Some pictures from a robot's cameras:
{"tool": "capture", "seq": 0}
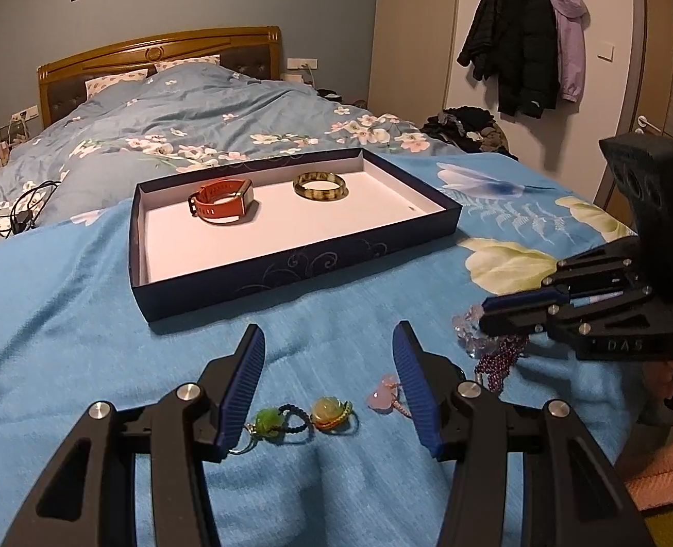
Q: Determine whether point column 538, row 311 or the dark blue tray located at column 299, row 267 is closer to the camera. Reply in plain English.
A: It looks like point column 538, row 311 is nearer.
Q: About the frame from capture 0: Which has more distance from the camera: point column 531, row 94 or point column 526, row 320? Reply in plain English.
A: Point column 531, row 94 is farther.
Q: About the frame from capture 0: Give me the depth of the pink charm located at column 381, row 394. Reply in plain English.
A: Somewhere near 16.8 centimeters.
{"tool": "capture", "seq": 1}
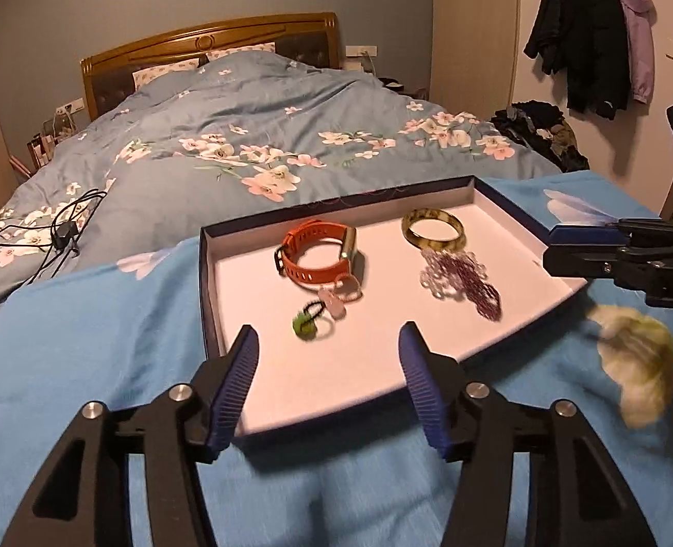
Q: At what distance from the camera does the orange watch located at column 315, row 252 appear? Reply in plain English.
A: 27.6 centimeters.
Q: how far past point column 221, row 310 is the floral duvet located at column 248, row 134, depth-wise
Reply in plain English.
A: It's 56.6 centimeters farther away.
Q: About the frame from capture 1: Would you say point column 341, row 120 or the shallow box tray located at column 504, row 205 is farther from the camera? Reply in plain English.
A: Point column 341, row 120 is more distant.
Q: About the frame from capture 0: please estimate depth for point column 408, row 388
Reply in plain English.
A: 10.0 centimeters from the camera.
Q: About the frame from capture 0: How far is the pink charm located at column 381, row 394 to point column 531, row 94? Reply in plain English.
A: I get 151.9 centimeters.
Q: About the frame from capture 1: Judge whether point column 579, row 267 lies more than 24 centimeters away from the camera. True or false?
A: False.
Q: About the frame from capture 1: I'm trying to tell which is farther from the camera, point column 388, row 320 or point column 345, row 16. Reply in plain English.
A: Point column 345, row 16 is further.
